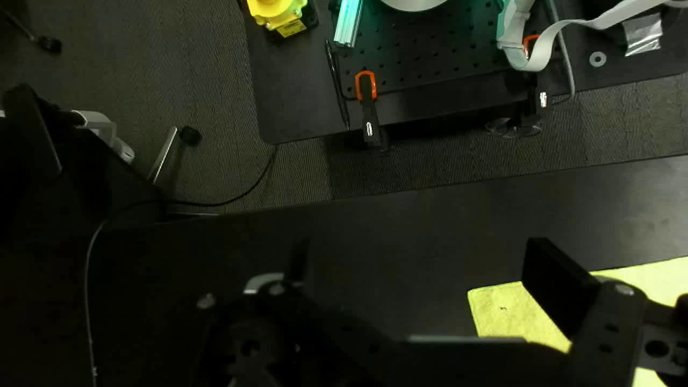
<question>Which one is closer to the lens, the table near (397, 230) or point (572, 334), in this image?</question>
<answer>point (572, 334)</answer>
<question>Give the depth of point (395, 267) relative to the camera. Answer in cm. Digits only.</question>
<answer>62.7</answer>
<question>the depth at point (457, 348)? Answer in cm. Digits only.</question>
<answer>9.4</answer>
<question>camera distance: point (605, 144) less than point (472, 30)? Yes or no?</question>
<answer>no</answer>
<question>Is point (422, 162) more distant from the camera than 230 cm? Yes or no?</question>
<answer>no</answer>
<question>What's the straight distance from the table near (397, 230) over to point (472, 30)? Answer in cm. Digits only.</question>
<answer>30.9</answer>
